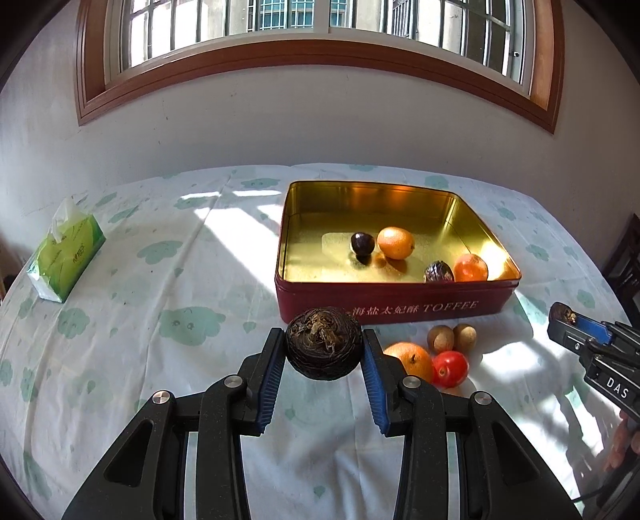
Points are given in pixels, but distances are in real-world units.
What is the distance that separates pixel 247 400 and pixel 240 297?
0.531ft

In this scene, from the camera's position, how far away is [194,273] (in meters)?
0.241

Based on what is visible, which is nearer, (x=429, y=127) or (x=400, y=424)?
(x=400, y=424)

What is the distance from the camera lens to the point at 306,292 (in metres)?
0.173

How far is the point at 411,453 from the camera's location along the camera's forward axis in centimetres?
4.5

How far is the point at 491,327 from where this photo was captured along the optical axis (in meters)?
0.200

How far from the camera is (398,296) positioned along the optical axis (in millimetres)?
179

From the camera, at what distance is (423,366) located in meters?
0.144

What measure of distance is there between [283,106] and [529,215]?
2.063ft

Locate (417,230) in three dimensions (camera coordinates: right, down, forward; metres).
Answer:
(0.130, -0.054, 0.311)

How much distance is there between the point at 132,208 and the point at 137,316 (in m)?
0.283

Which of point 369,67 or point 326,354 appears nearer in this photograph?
point 326,354

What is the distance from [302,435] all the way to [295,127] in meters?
0.596

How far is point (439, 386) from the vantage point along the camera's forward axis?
15.0cm

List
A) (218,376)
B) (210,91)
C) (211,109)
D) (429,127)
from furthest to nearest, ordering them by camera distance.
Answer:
(429,127), (211,109), (210,91), (218,376)

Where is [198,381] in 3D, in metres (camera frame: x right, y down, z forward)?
(-0.094, 0.085, 0.158)

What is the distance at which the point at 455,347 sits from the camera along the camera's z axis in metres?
0.176

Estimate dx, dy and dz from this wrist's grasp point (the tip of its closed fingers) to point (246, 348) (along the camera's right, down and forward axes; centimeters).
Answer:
(-6.0, 2.8, 5.3)

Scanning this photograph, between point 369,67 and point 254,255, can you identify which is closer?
point 254,255

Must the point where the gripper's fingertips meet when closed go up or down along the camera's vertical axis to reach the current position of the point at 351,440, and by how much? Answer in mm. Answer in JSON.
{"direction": "down", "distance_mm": 79}

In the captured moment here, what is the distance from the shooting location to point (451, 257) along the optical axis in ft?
0.906

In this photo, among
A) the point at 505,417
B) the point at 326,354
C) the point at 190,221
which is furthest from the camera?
the point at 190,221

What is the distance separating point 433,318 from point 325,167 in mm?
358

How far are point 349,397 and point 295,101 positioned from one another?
0.586 metres

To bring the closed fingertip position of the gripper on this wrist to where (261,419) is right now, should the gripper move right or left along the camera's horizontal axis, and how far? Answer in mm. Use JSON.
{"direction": "left", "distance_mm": 18}

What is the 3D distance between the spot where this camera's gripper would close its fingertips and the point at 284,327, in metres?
0.078

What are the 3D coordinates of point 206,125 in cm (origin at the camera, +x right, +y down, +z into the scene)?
(-29.0, -36.7, 49.1)
